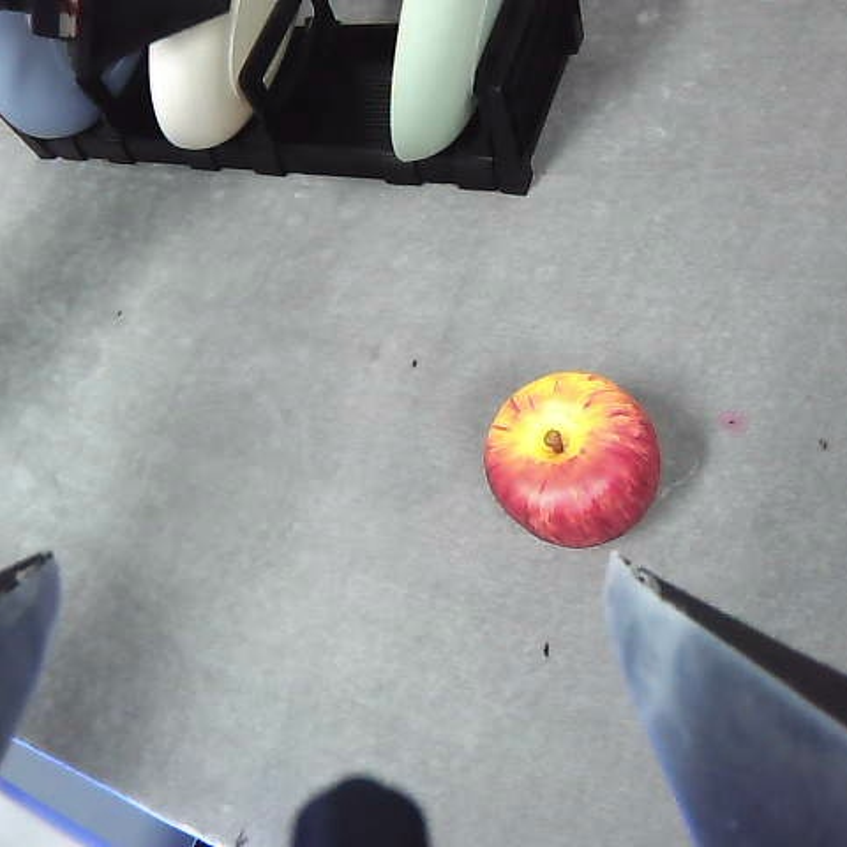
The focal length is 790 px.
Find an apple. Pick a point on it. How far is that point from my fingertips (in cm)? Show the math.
Where the fingertips would meet: pixel (350, 574), depth: about 13.4 cm
Apple: pixel (570, 442), depth: about 32.4 cm
Forward = object depth - fingertip depth = 32.4 - 13.4 = 19.0 cm
Right of the fingertips: about 9.0 cm
Down from the fingertips: about -1.7 cm
Total distance = sqrt(forward^2 + right^2 + down^2) = sqrt(19.0^2 + 9.0^2 + (-1.7)^2) = 21.1 cm
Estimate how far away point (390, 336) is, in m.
0.45
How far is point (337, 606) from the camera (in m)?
0.39
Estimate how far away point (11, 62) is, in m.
0.48
